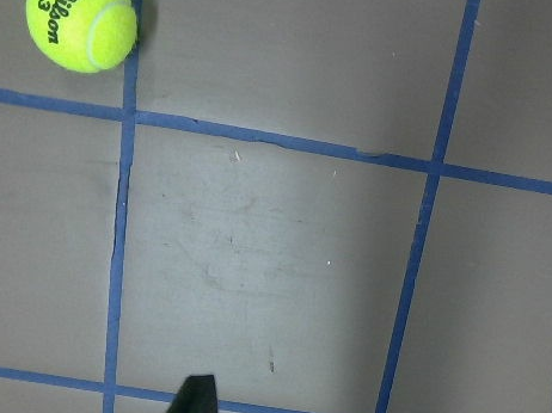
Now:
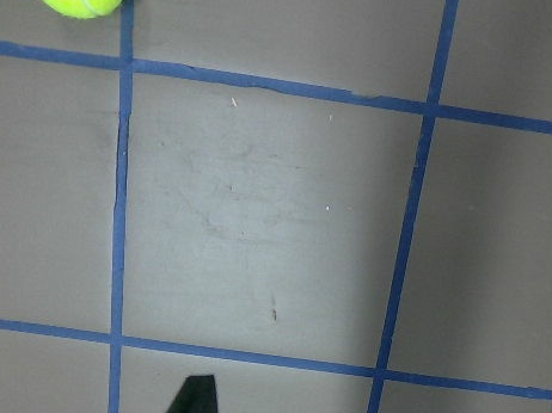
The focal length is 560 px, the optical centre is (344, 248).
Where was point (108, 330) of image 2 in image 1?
[101, 379]
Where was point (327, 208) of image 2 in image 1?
[329, 262]
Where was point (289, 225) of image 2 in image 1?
[290, 278]
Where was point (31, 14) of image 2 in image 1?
[33, 64]
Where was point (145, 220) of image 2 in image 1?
[143, 270]
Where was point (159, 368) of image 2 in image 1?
out of view
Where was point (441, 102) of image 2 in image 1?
[446, 161]
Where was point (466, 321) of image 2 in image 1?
[465, 376]
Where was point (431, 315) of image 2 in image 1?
[431, 370]
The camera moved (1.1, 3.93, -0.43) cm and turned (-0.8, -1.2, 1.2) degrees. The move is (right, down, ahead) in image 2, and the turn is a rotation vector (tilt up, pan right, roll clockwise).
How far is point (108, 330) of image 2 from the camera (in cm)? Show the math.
In image 1: (101, 379)
Lens distortion: small
Without the rotation = (101, 379) rotated by (0.8, 1.2, -1.2) degrees = (118, 375)
Shift in y = 375 − 330 = 45 px
Pixels from centre = 375 − 248 = 127 px
Depth = (focal length × move down − pixels from centre × move ahead) ÷ shift = (560 × 3.93 − 127 × (-0.43)) ÷ 45 = (2200.8 − (-54.61)) ÷ 45 = 2255.41 ÷ 45 = 50.1 cm
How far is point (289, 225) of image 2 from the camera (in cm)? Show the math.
In image 1: (290, 278)
Lens distortion: small
Without the rotation = (290, 278) rotated by (0.8, 1.2, -1.2) degrees = (302, 271)
Shift in y = 271 − 225 = 46 px
Pixels from centre = 271 − 248 = 23 px
Depth = (focal length × move down − pixels from centre × move ahead) ÷ shift = (560 × 3.93 − 23 × (-0.43)) ÷ 46 = (2200.8 − (-9.89)) ÷ 46 = 2210.69 ÷ 46 = 48.1 cm
